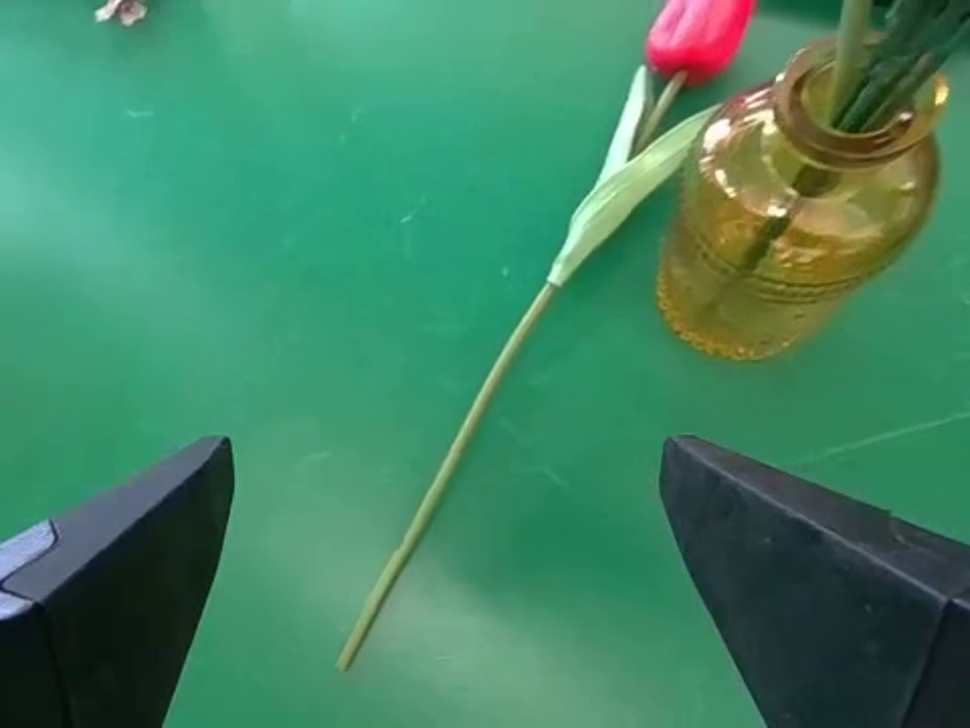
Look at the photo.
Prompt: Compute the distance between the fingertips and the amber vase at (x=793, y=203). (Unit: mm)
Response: 122 millimetres.

